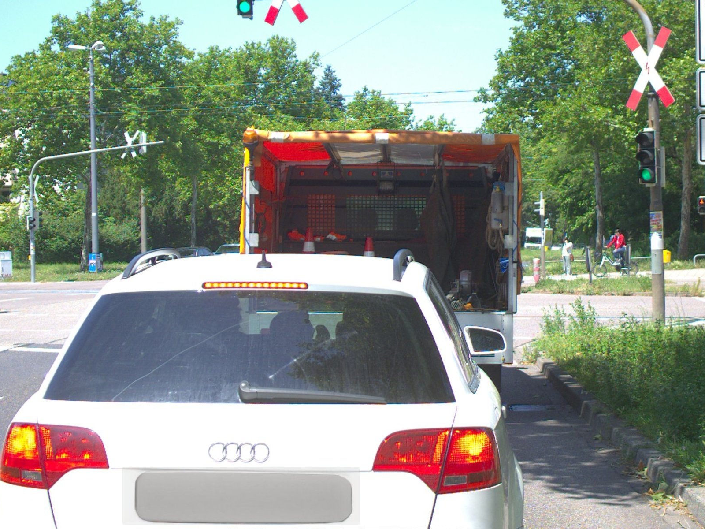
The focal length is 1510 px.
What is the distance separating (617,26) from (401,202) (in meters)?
48.5

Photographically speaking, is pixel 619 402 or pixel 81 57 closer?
pixel 619 402

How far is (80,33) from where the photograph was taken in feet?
258

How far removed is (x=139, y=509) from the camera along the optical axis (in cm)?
433

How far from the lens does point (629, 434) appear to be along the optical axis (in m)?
10.9

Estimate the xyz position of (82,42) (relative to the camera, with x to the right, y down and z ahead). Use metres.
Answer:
(-14.15, -11.51, 79.00)

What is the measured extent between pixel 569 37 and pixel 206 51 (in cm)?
2094

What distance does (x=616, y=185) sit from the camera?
7651 cm

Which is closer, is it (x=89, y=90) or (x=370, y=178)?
(x=370, y=178)

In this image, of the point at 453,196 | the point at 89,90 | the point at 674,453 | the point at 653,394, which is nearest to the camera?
the point at 674,453

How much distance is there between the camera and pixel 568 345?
18.9 meters

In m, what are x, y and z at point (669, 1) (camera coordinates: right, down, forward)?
(12.46, -10.30, 59.41)

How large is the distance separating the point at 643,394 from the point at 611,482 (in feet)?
7.91

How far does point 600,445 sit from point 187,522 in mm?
7289

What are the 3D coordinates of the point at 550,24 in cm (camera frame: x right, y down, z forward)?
(910, -1097, 6927)

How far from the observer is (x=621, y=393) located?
38.6 feet

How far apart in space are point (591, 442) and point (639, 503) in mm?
2631

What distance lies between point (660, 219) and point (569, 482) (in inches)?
2605

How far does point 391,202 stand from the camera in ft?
49.3

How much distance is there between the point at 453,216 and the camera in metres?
13.5

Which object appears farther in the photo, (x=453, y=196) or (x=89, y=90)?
(x=89, y=90)

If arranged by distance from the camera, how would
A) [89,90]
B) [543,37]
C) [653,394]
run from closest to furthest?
[653,394], [543,37], [89,90]

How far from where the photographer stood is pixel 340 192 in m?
15.1
